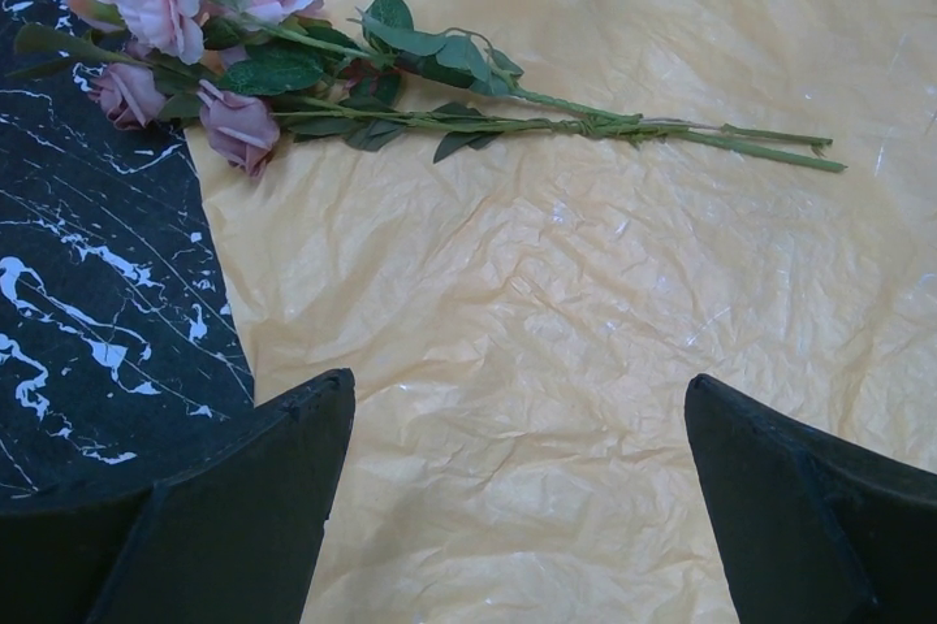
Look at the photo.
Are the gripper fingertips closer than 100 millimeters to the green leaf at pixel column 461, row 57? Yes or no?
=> no
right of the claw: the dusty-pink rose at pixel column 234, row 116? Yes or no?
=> no
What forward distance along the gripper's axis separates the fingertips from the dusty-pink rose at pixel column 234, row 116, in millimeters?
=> 192 millimeters
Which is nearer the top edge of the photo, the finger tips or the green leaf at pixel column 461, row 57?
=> the green leaf at pixel column 461, row 57
